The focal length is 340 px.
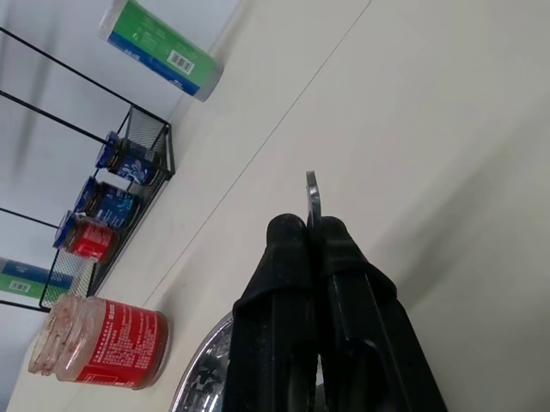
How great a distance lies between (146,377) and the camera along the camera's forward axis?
9.89 inches

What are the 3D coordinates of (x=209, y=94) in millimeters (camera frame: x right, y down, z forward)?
(-83, -152, 461)

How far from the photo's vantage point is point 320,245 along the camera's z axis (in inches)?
3.10

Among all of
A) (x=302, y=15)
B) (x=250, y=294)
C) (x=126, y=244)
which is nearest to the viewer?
(x=250, y=294)

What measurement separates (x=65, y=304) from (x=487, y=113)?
26.8 cm

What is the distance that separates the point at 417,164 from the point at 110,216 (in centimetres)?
46.2

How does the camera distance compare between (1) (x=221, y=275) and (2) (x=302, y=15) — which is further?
(2) (x=302, y=15)

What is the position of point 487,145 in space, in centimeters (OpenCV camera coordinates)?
(8.0, -2.2, 12.4)

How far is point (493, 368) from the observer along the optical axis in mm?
94

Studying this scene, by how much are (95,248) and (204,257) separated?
0.32 m

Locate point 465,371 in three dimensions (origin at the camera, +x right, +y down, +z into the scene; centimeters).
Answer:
(5.7, 4.9, 9.9)

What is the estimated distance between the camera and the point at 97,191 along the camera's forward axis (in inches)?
19.05

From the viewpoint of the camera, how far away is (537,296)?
0.310ft

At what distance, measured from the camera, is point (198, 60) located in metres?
0.43

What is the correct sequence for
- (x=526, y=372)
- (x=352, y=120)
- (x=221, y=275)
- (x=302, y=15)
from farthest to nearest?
(x=302, y=15) > (x=221, y=275) > (x=352, y=120) > (x=526, y=372)

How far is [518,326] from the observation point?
9.5 cm

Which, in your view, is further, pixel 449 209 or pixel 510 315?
pixel 449 209

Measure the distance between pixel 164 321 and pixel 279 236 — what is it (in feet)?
0.74

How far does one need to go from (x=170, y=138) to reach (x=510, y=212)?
1.645 feet

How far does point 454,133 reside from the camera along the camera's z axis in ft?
0.45

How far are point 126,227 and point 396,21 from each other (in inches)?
17.98

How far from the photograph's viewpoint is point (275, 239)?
0.08m

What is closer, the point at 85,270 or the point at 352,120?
the point at 352,120
